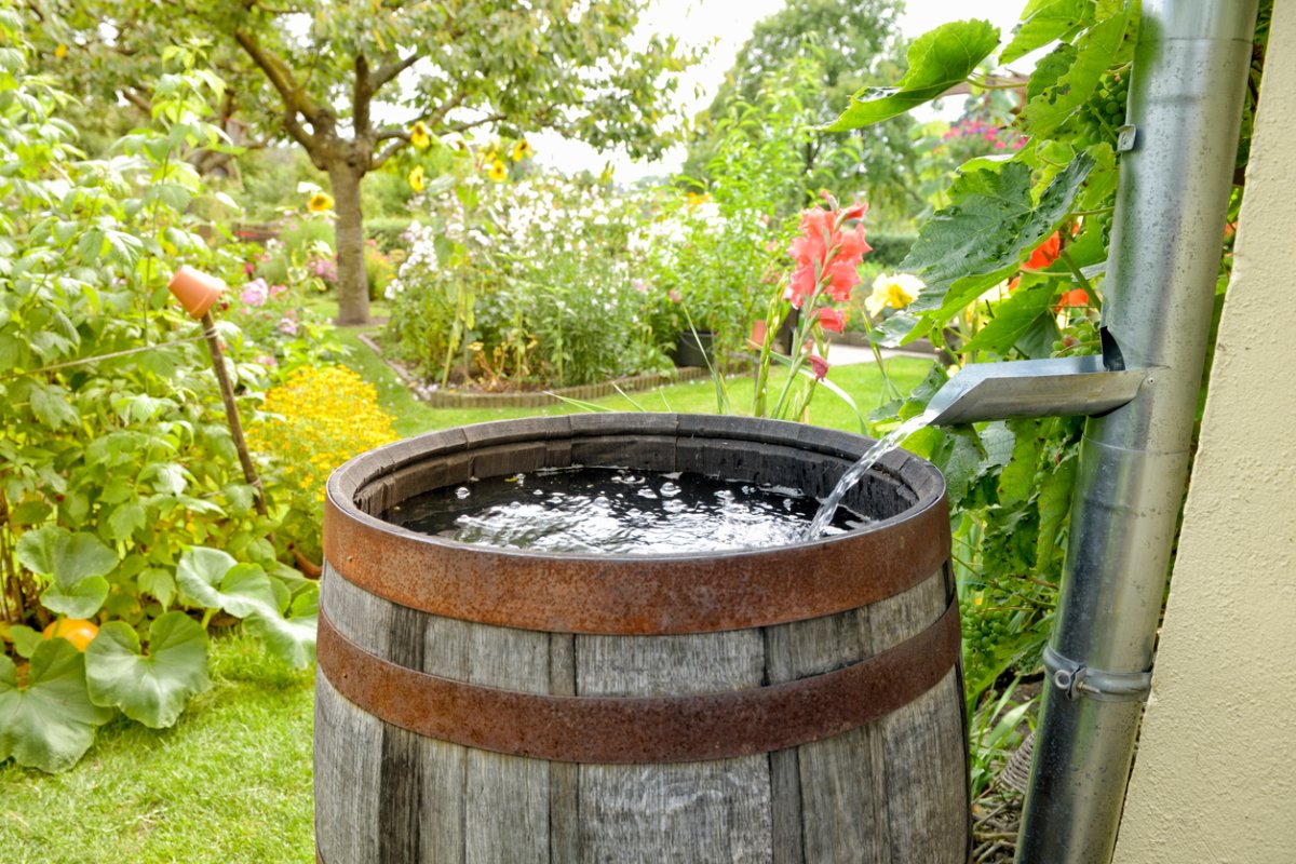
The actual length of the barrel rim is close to 0.59 m.
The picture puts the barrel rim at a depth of 1.26 m.
